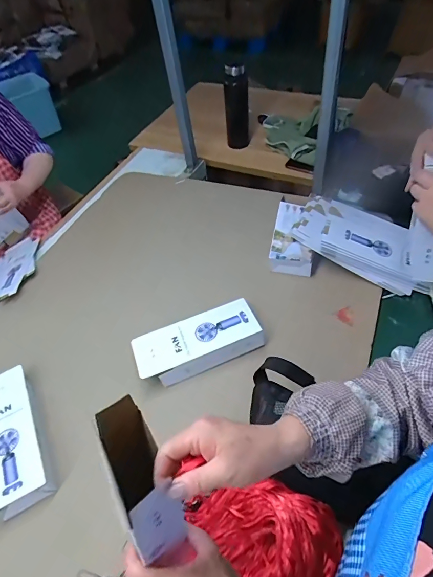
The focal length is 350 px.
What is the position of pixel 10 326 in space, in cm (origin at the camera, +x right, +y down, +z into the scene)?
(-51.0, 9.3, 86.7)

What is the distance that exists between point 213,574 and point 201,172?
1.091m

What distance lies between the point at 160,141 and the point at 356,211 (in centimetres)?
88.8

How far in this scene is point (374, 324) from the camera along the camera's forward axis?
0.741m

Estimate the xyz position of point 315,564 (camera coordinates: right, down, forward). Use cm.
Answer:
(13.5, 37.7, 47.8)

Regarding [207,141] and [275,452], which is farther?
[207,141]

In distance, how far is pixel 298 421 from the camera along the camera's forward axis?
341mm

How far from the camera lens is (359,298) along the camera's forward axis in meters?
0.778

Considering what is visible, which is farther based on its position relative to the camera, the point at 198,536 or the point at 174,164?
the point at 174,164

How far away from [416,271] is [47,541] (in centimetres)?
80.6

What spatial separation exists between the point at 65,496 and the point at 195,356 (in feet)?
1.091

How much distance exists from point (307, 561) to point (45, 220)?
3.761 ft

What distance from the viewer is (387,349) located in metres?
0.724

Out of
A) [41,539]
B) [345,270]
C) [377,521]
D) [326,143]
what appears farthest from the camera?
[326,143]

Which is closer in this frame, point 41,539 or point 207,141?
point 41,539

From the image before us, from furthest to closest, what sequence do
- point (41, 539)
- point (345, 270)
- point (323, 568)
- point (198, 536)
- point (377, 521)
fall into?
point (345, 270) > point (41, 539) > point (323, 568) > point (198, 536) > point (377, 521)

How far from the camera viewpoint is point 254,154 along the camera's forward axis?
47.78 inches

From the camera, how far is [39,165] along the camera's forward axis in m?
1.086

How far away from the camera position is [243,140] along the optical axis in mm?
1254

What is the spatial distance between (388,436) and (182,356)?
1.358ft

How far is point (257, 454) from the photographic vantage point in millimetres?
310

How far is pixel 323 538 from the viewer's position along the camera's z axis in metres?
0.494

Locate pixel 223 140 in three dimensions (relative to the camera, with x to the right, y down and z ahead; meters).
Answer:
(0.027, -0.540, 1.281)
